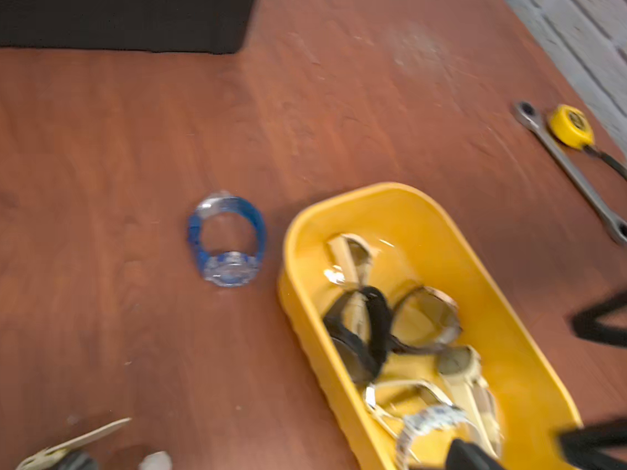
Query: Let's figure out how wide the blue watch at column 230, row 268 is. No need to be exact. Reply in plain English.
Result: To fit around the blue watch at column 230, row 268, the fingers should spread 0.07 metres.
